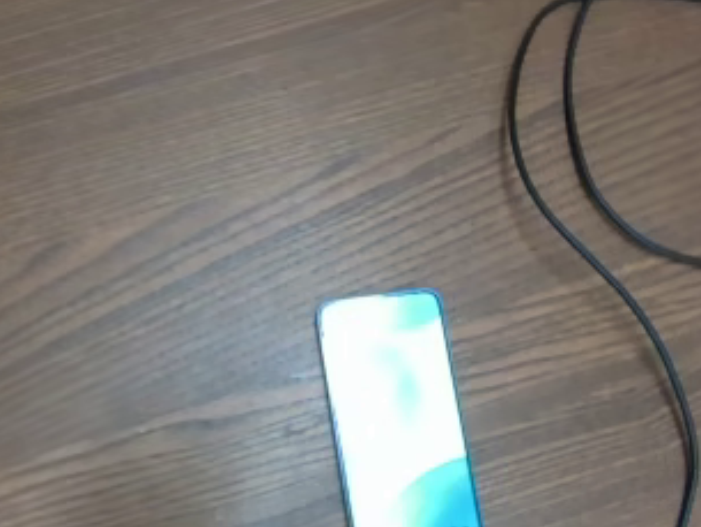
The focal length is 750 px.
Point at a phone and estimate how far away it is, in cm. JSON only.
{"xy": [412, 505], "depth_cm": 42.7}
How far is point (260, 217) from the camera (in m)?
0.459
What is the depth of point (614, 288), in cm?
46.4
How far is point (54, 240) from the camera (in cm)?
44.5
